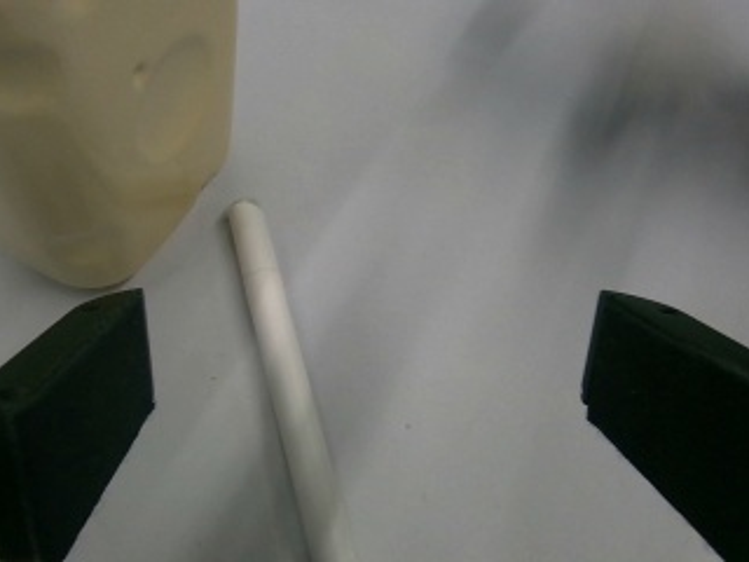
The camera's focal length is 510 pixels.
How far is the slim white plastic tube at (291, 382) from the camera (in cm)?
15.7
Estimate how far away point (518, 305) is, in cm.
19.6
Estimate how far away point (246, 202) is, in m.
0.18
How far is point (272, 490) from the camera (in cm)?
15.4
